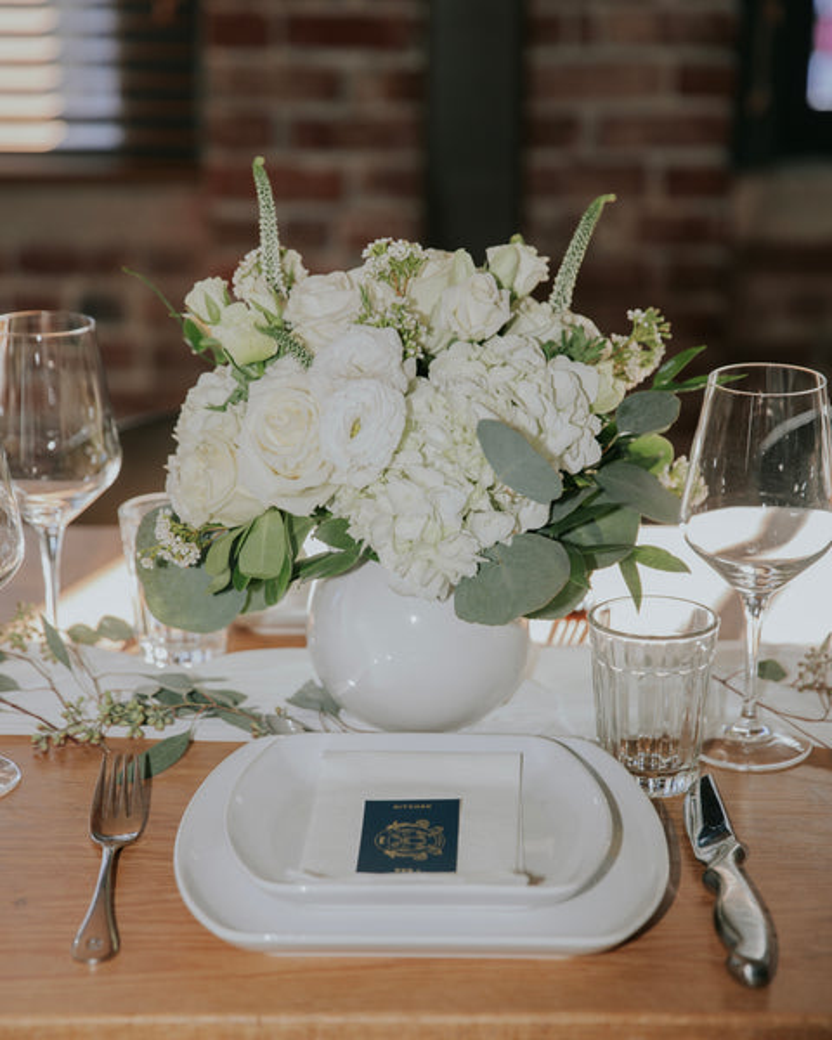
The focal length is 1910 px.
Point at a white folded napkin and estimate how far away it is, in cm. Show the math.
Location: (416, 819)
Opposite edges: (309, 824), (520, 815)
Span in the image = √((520 - 309)² + (824 - 815)²) = 211 px
True span ≈ 12.4 cm
Depth = focal length · true span / span in the image = 1910 · 12.4 / 211 = 112.2 cm
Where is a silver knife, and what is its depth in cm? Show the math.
Location: (730, 886)
Opposite edges: (697, 780), (763, 985)
Span in the image = √((763 - 697)² + (985 - 780)²) = 215 px
True span ≈ 11.9 cm
Depth = focal length · true span / span in the image = 1910 · 11.9 / 215 = 105.7 cm
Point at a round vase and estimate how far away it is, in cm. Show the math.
Location: (408, 656)
Opposite edges: (307, 623), (515, 689)
Span in the image = √((515 - 307)² + (689 - 623)²) = 218 px
True span ≈ 14.2 cm
Depth = focal length · true span / span in the image = 1910 · 14.2 / 218 = 124.4 cm
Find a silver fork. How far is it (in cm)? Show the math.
Location: (111, 838)
Opposite edges: (92, 962), (127, 754)
Span in the image = √((127 - 92)² + (962 - 754)²) = 211 px
True span ≈ 12.6 cm
Depth = focal length · true span / span in the image = 1910 · 12.6 / 211 = 114.1 cm
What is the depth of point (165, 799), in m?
1.188
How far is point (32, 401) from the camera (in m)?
1.398
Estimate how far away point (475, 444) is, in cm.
113.6
